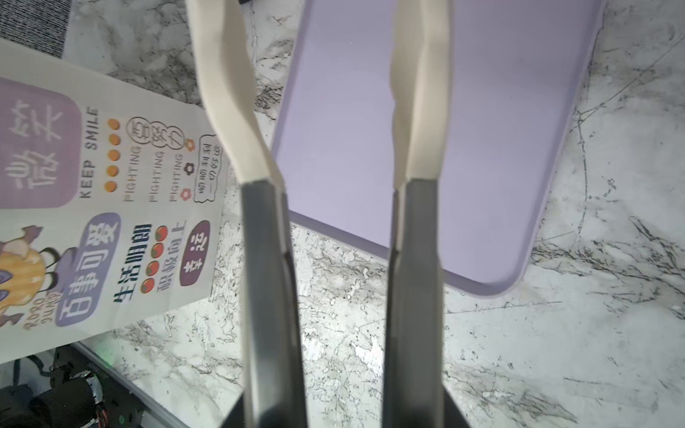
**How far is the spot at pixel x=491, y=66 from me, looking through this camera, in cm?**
25.6 cm.

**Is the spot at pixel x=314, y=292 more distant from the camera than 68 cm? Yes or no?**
No.

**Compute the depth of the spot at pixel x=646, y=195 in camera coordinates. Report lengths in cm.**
22.5 cm.

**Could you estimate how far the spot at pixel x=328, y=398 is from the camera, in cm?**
33.6 cm.

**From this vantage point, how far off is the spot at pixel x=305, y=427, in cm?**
6.9 cm.

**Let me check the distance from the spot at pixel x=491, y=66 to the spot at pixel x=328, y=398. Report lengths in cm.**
34.7 cm.

